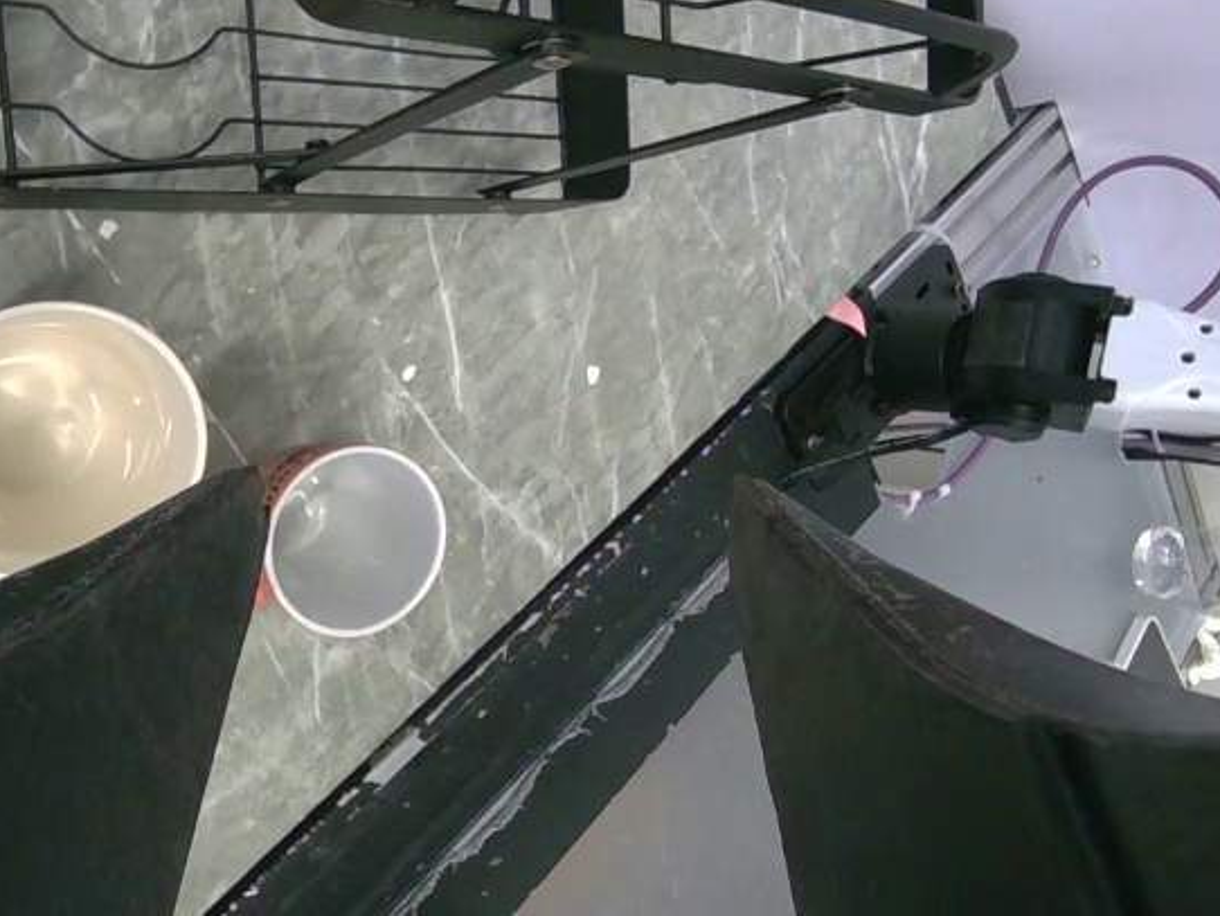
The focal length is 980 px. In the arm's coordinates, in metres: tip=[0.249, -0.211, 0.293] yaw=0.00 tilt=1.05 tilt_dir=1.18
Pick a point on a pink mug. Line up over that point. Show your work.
Pink mug: at (55, 408)
Where the gripper would land: (158, 451)
Error right in the image ≈ -0.025 m
Error up in the image ≈ 0.014 m
Image right, in the arm's axes = (cos(yaw), sin(yaw)) = (cos(0.00), sin(0.00)) = (1.000, 0.000)
Image up, in the arm's axes = (-sin(yaw), cos(yaw)) = (0.000, 1.000)
Move = error right * image right + error up * image up = -0.025 * (1.000, 0.000) + 0.014 * (0.000, 1.000) = (-0.025, 0.014) m
New position = tip + move = (0.249, -0.211) + (-0.025, 0.014) = (0.224, -0.197) m
Length of the move = sqrt((-0.025)^2 + 0.014^2) = 0.029 m
Already lined up (within 0.02 m)? 0.029 >= 0.02, so no
